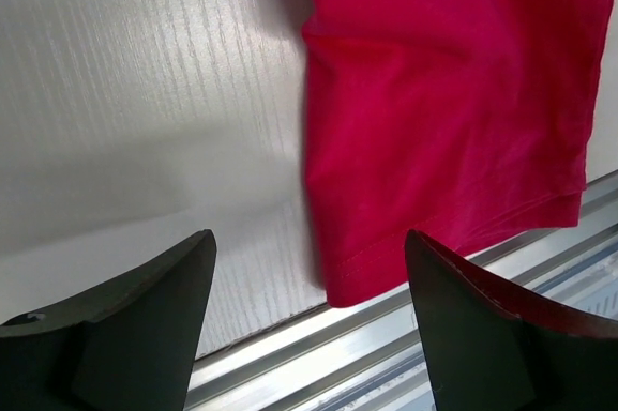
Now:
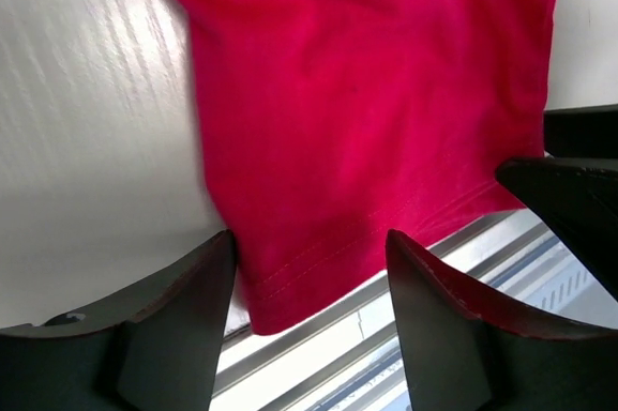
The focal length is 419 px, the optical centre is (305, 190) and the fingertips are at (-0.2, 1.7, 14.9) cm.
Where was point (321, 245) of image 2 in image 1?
[390, 239]
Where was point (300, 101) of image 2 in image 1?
[384, 124]
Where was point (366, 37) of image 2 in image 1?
[439, 76]
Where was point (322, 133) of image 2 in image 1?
[399, 150]
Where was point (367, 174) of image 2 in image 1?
[431, 186]
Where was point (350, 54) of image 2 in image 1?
[425, 88]
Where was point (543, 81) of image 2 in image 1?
[589, 118]
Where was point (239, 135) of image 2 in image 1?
[336, 148]
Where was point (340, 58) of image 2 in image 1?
[417, 92]
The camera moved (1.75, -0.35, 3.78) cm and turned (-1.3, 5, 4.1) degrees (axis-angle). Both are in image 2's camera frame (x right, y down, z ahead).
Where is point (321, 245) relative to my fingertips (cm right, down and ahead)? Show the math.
Same point in image 1: (390, 239)
Lens distortion: small
Corrected for the turn = (390, 239) rotated by (1.3, -5, -4.1) degrees = (355, 224)
Shift in x = 355 - 321 = 34 px
Pixels from centre = 355 - 305 = 50 px
Depth = (focal length * move right - pixels from centre * move ahead) / shift = (419 * 1.75 - 50 * 3.78) / 34 = (733.25 - 189) / 34 = 544.25 / 34 = 16.0 cm
Right of the camera = (x - centre x) * depth / focal length = (321 - 305) * 16.0 / 419 = 0.6 cm
Down from the camera = (y - centre y) * depth / focal length = (245 - 190) * 16.0 / 419 = 2.1 cm
Offset = (right, down, depth) - fingertips = (0.6, 2.1, 16.0) - (-0.2, 1.7, 14.9) = (0.8, 0.4, 1.1) cm
Between the fingers? maybe
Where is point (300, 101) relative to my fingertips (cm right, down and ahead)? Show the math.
Same point in image 1: (384, 124)
Lens distortion: small
Corrected for the turn = (384, 124) rotated by (1.3, -5, -4.1) degrees = (342, 111)
Shift in x = 342 - 300 = 42 px
Pixels from centre = 342 - 305 = 37 px
Depth = (focal length * move right - pixels from centre * move ahead) / shift = (419 * 1.75 - 37 * 3.78) / 42 = (733.25 - 139.86) / 42 = 593.39 / 42 = 14.1 cm
Right of the camera = (x - centre x) * depth / focal length = (300 - 305) * 14.1 / 419 = -0.2 cm
Down from the camera = (y - centre y) * depth / focal length = (101 - 190) * 14.1 / 419 = -3.0 cm
Offset = (right, down, depth) - fingertips = (-0.2, -3.0, 14.1) - (-0.2, 1.7, 14.9) = (0.0, -4.7, -0.8) cm
Between the fingers? no
